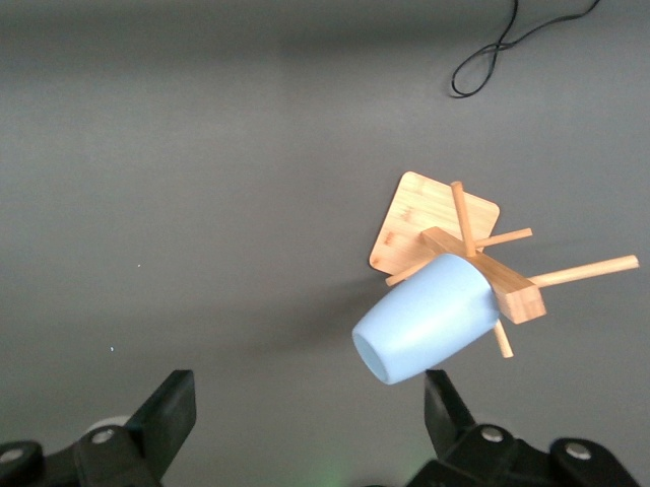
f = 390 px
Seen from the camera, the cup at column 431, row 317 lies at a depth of 309 millimeters.
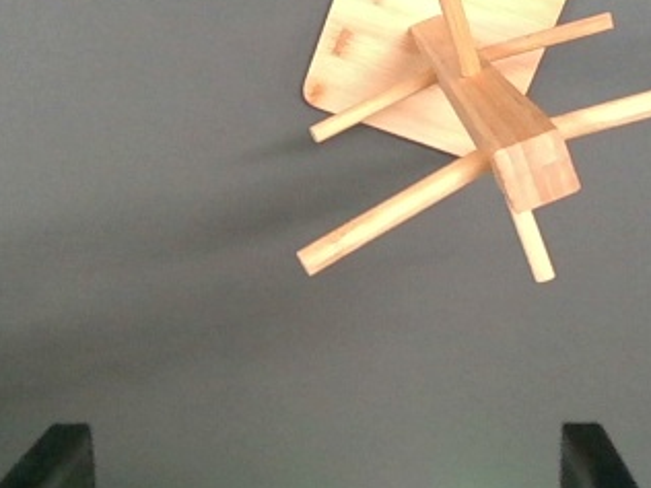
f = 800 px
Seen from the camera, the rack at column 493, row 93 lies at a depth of 340 millimeters.
